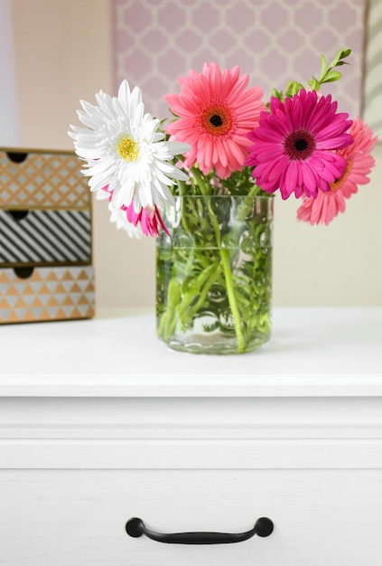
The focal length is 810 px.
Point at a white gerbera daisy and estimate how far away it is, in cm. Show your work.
Location: (126, 150)
Opposite edges: (96, 95), (161, 204)
Apparent span = √((161 − 96)² + (204 − 95)²) = 127 px
Physical span ≈ 11.2 cm
Distance = focal length × physical span ÷ apparent span = 810 × 11.2 ÷ 127 = 71.4 cm
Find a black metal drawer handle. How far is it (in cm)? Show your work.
Location: (200, 537)
Opposite edges: (127, 533), (270, 533)
Apparent span = 270 − 127 = 143 px
Physical span ≈ 13.1 cm
Distance = focal length × physical span ÷ apparent span = 810 × 13.1 ÷ 143 = 74.2 cm
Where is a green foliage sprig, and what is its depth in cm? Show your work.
Location: (315, 81)
Opposite edges: (276, 98), (350, 52)
Apparent span = √((350 − 276)² + (98 − 52)²) = 87 px
Physical span ≈ 7.8 cm
Distance = focal length × physical span ÷ apparent span = 810 × 7.8 ÷ 87 = 72.6 cm
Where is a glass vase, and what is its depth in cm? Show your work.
Location: (214, 275)
Opposite edges: (209, 353), (221, 195)
Apparent span = √((221 − 209)² + (353 − 195)²) = 158 px
Physical span ≈ 15.7 cm
Distance = focal length × physical span ÷ apparent span = 810 × 15.7 ÷ 158 = 80.5 cm
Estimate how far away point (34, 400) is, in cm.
74.9
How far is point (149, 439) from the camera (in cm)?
75.3
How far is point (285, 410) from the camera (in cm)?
74.9
